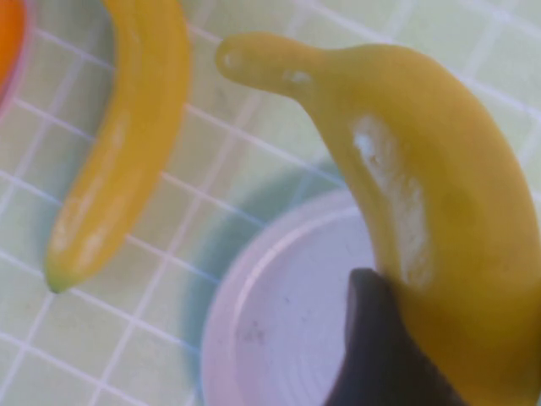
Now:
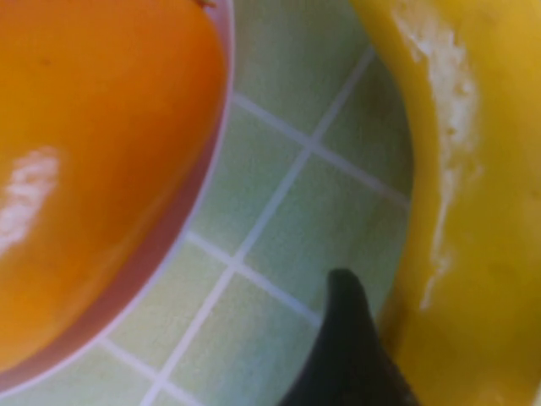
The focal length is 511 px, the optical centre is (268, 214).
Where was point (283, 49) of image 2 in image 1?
[63, 22]
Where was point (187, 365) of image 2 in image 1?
[30, 197]
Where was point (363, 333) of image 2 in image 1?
on the gripper
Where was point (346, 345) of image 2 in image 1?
on the gripper
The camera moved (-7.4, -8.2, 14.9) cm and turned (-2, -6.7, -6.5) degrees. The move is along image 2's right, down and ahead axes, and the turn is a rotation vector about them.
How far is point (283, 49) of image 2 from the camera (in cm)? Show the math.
In image 1: (63, 22)
Lens distortion: small
With the camera's turn undone = (63, 22) rotated by (2, 6.7, 6.5) degrees = (150, -9)
Shift in x = 150 - 283 = -133 px
Pixels from centre = 150 - 268 = -118 px
Depth = (focal length × move right - pixels from centre × move ahead) / shift = (511 × (-7.4) - (-118) × 14.9) / (-133) = (-3781.4 - (-1758.2)) / (-133) = -2023.2 / (-133) = 15.2 cm
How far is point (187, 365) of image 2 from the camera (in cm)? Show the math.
In image 1: (30, 197)
Lens distortion: small
With the camera's turn undone = (30, 197) rotated by (2, 6.7, 6.5) degrees = (103, 158)
Shift in y = 158 - 365 = -207 px
Pixels from centre = 158 - 214 = -56 px
Depth = (focal length × move down - pixels from centre × move ahead) / shift = (511 × (-8.2) - (-56) × 14.9) / (-207) = (-4190.2 - (-834.4)) / (-207) = -3355.8 / (-207) = 16.2 cm
